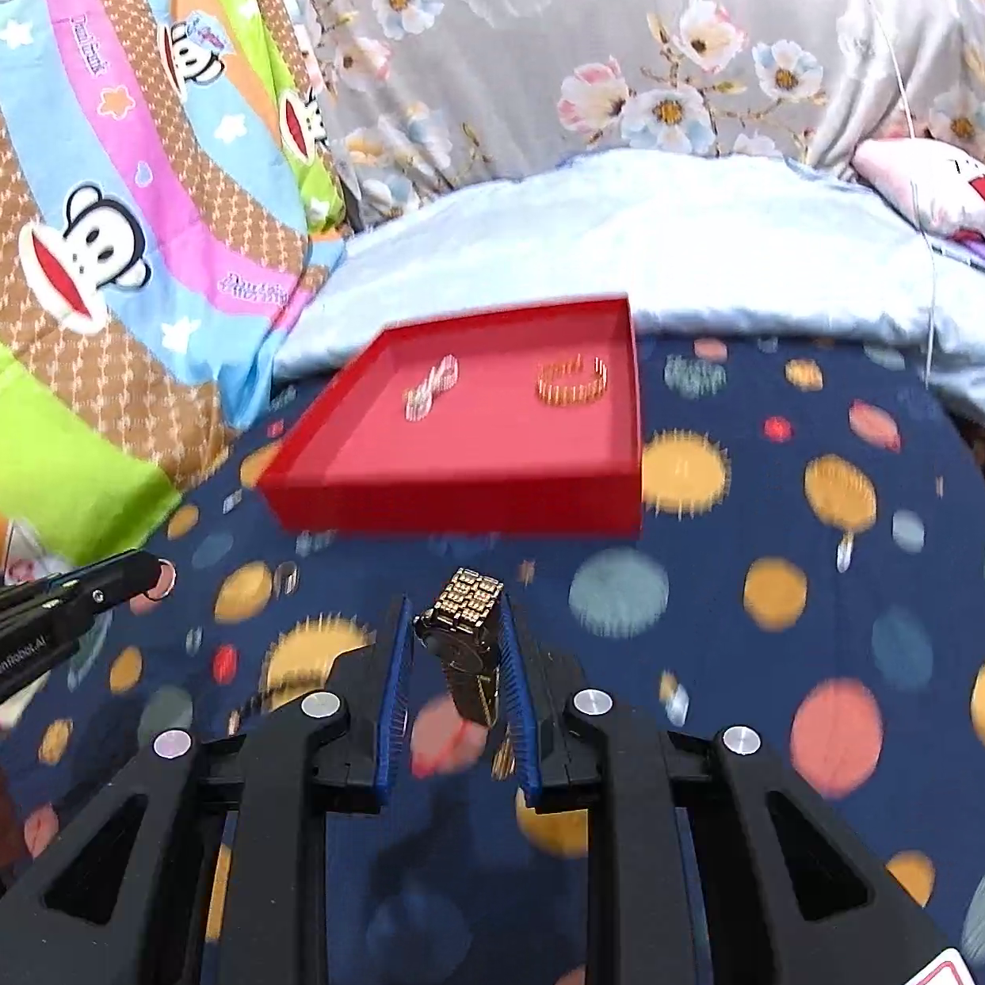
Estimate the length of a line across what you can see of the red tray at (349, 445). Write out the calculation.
True size ≈ 25.3 cm
Edge pixels: (299, 419), (639, 415)
Size in the image = √((639 - 299)² + (419 - 415)²) = 340 px
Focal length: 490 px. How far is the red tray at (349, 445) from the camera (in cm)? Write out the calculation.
Distance = focal length · true size / size in the image = 490 · 25.3 / 340 = 36.5 cm
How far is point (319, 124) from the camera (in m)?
0.84
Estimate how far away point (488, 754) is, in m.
0.19
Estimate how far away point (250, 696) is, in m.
0.24
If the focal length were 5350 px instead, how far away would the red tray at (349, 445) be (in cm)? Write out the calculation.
Distance = focal length · true size / size in the image = 5350 · 25.3 / 340 = 398.1 cm
